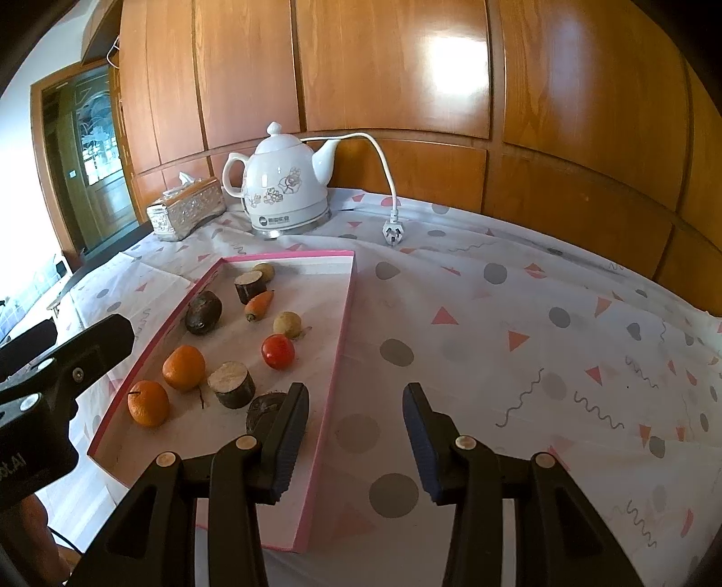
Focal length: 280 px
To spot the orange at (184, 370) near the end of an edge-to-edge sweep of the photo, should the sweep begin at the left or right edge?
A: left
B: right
B: right
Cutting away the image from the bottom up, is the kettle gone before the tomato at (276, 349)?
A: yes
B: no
B: no
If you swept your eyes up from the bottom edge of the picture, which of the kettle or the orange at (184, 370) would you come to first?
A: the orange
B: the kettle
A: the orange
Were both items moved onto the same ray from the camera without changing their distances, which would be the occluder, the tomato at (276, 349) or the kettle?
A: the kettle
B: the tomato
B: the tomato
